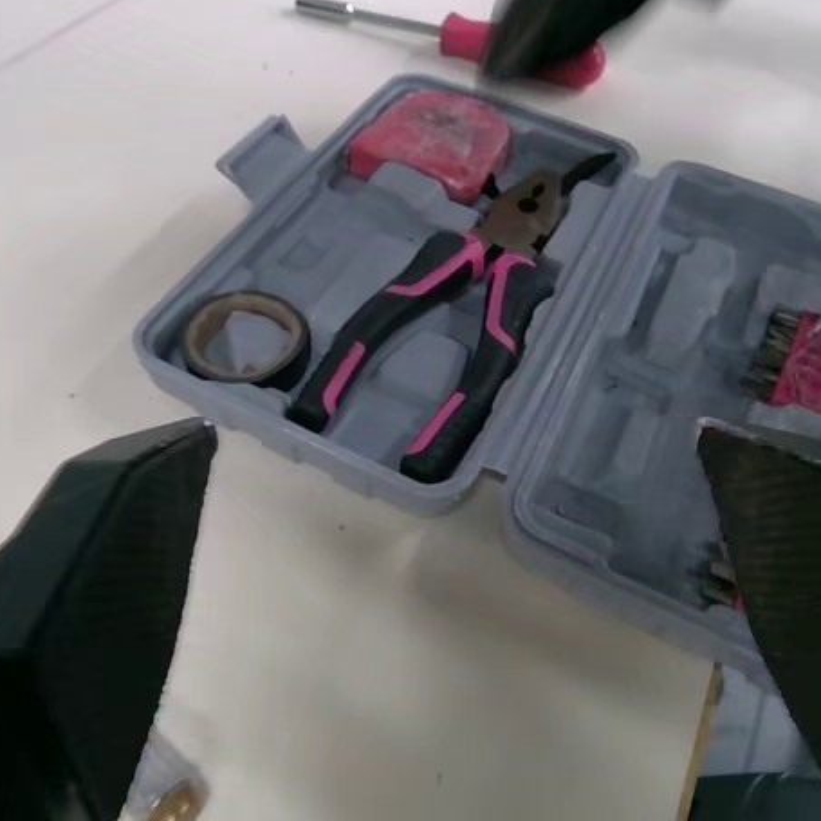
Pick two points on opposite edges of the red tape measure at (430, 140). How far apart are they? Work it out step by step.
Real span ~ 6.0 cm
Edges: (369, 124), (503, 159)
Apparent span = sqrt((503 - 369)**2 + (159 - 124)**2) = 138 px
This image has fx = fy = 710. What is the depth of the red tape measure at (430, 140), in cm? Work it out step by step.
Depth = focal length * real span / apparent span = 710 * 6.0 / 138 = 30.9 cm
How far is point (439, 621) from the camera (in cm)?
19.9
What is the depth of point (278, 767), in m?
0.18
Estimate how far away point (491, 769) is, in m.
0.18
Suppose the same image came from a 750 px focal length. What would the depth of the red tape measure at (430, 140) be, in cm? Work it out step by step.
Depth = focal length * real span / apparent span = 750 * 6.0 / 138 = 32.6 cm
